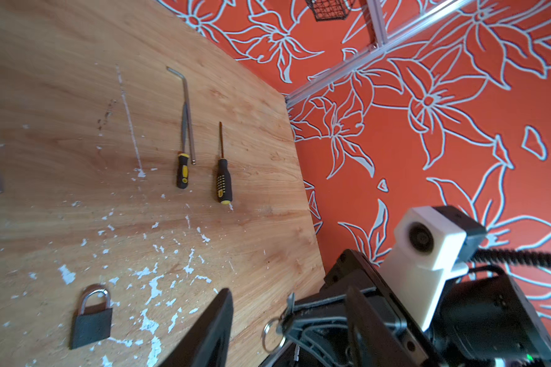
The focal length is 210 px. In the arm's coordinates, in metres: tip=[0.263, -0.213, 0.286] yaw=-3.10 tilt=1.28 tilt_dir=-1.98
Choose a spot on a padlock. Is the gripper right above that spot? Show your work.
Padlock: at (91, 327)
Where the gripper would land: (78, 316)
Offset right in the picture ~ 0.015 m
Offset up in the picture ~ -0.010 m
Picture right, in the arm's axes = (cos(yaw), sin(yaw)) = (cos(-3.10), sin(-3.10)) = (-0.999, -0.042)
Picture up, in the arm's axes = (-sin(yaw), cos(yaw)) = (0.042, -0.999)
Move = offset right * picture right + offset up * picture up = 0.015 * (-0.999, -0.042) + (-0.010) * (0.042, -0.999) = (-0.015, 0.009) m
New position = tip + move = (0.263, -0.213) + (-0.015, 0.009) = (0.248, -0.204) m
Distance to move = sqrt((-0.015)**2 + 0.009**2) = 0.017 m
Lined up (within 0.02 m)? 0.017 < 0.02, so yes
